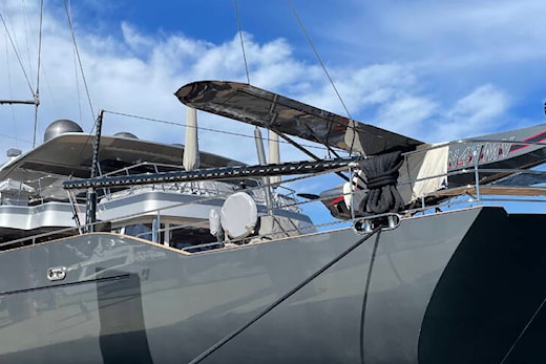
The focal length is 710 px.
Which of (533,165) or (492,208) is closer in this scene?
(492,208)

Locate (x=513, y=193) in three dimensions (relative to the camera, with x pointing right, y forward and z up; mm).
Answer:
(2851, 8289, -138)

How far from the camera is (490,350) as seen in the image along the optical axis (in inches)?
303

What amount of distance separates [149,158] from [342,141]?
18.8ft

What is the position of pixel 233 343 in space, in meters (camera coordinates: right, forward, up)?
(-0.49, 8.83, -2.03)

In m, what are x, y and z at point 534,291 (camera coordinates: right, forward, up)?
(2.88, 7.66, -1.20)

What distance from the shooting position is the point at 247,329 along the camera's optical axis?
8.74 meters

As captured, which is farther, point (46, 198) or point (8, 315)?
point (46, 198)

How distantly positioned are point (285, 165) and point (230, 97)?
4.47ft

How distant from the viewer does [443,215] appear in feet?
24.7

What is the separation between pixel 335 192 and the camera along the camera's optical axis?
10216 mm

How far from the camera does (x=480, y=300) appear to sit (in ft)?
24.8

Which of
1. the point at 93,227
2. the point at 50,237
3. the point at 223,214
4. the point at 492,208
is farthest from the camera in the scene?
the point at 50,237

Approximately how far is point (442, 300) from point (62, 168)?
33.9ft

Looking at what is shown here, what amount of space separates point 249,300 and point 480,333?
281 centimetres

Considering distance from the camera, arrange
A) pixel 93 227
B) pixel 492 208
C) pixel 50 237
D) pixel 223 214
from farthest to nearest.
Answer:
1. pixel 50 237
2. pixel 93 227
3. pixel 223 214
4. pixel 492 208

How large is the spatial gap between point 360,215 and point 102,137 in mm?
7335

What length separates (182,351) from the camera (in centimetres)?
937

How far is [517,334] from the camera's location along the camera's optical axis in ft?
25.5

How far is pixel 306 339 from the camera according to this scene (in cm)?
831

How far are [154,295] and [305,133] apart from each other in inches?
126

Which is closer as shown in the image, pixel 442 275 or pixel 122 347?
pixel 442 275

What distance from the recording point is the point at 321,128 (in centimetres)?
1034
